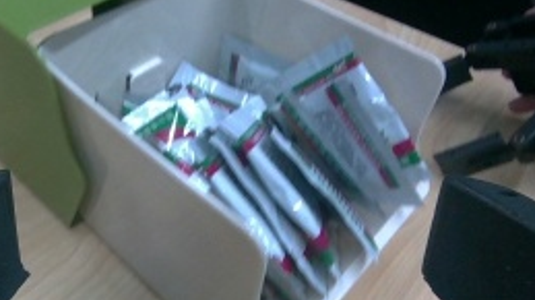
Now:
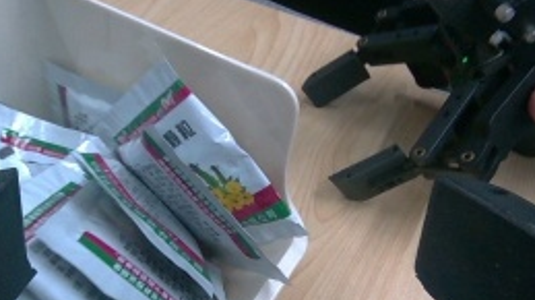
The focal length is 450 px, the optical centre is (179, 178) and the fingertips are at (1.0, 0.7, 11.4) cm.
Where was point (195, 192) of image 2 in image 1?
[358, 133]
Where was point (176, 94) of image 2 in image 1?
[349, 62]
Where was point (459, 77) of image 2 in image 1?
out of view
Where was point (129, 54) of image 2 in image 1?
[309, 31]
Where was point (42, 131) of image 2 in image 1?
[213, 87]
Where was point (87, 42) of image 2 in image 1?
[269, 21]
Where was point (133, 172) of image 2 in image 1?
[306, 118]
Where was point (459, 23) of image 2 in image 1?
out of view
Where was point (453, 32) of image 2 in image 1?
out of view
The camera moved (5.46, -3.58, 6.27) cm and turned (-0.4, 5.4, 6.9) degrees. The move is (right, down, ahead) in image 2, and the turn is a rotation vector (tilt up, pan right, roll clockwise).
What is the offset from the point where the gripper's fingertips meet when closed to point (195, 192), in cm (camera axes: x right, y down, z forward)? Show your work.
Match in image 1: (358, 133)
Lens distortion: small
Without the rotation = (358, 133) rotated by (0.4, -5.4, -6.9) degrees = (304, 113)
Parallax in x = 304 - 195 = 109 px
Pixels from centre = 304 - 179 = 125 px
Depth = (focal length * move right - pixels from centre * move ahead) / parallax = (450 * 5.46 - 125 * 6.27) / 109 = (2457 - 783.75) / 109 = 1673.25 / 109 = 15.4 cm
Right of the camera = (x - centre x) * depth / focal length = (195 - 179) * 15.4 / 450 = 0.5 cm
Down from the camera = (y - centre y) * depth / focal length = (192 - 178) * 15.4 / 450 = 0.5 cm
Offset = (right, down, depth) - fingertips = (0.5, 0.5, 15.4) - (1.0, 0.7, 11.4) = (-0.5, -0.2, 4.0) cm
Between the fingers? no
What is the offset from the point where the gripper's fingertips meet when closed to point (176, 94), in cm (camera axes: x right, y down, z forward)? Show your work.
Match in image 1: (349, 62)
Lens distortion: small
Without the rotation = (349, 62) rotated by (0.4, -5.4, -6.9) degrees = (288, 45)
Parallax in x = 288 - 176 = 112 px
Pixels from centre = 288 - 179 = 109 px
Depth = (focal length * move right - pixels from centre * move ahead) / parallax = (450 * 5.46 - 109 * 6.27) / 112 = (2457 - 683.43) / 112 = 1773.57 / 112 = 15.8 cm
Right of the camera = (x - centre x) * depth / focal length = (176 - 179) * 15.8 / 450 = -0.1 cm
Down from the camera = (y - centre y) * depth / focal length = (94 - 178) * 15.8 / 450 = -2.9 cm
Offset = (right, down, depth) - fingertips = (-0.1, -2.9, 15.8) - (1.0, 0.7, 11.4) = (-1.1, -3.6, 4.4) cm
Between the fingers? no
